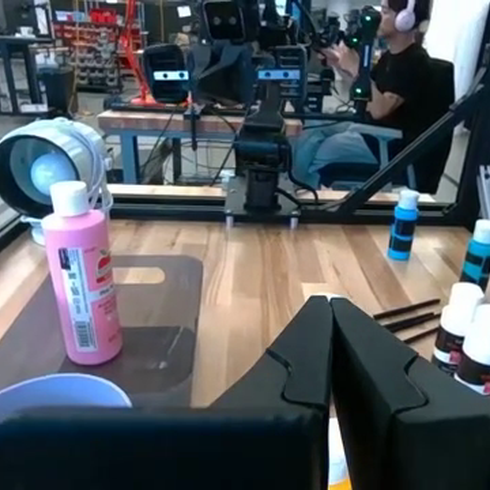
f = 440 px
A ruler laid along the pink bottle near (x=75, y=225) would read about 6.6 inches.
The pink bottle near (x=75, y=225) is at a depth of 13.9 inches.
